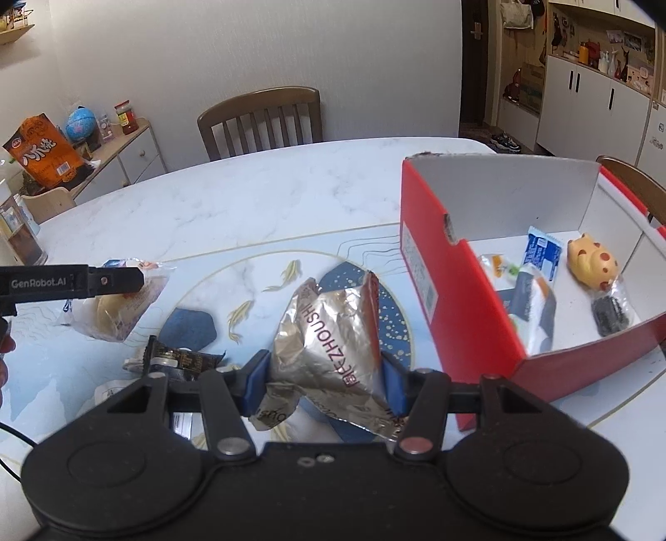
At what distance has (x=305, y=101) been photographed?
985 millimetres

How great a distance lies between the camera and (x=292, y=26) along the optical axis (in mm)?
812

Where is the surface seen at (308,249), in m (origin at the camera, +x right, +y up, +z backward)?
(-0.020, 0.040, -0.352)

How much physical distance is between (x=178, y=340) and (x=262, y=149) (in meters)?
1.022

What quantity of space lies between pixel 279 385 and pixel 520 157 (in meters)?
0.311

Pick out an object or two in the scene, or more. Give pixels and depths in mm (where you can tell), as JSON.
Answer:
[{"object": "red box", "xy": [458, 291], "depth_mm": 187}, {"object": "crumpled silver foil snack bag", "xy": [333, 333], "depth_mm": 127}, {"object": "dark wrapped snack", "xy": [183, 358], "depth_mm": 221}, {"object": "white packet", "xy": [108, 391]}, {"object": "yellow toy", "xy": [591, 257], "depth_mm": 235}]

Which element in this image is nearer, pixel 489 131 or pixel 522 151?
pixel 522 151

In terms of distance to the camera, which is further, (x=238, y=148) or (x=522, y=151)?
(x=522, y=151)

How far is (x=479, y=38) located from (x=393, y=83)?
6.917ft

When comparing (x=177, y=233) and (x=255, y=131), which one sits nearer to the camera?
(x=177, y=233)

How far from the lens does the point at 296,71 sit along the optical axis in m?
0.949

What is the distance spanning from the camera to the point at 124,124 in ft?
2.975

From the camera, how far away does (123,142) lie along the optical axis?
853 millimetres

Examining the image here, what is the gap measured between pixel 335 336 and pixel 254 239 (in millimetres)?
280

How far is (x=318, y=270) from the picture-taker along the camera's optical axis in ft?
1.071

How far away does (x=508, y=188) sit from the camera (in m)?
0.282

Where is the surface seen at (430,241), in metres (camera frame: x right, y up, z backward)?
(0.081, 0.033, -0.229)

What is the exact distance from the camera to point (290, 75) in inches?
37.64
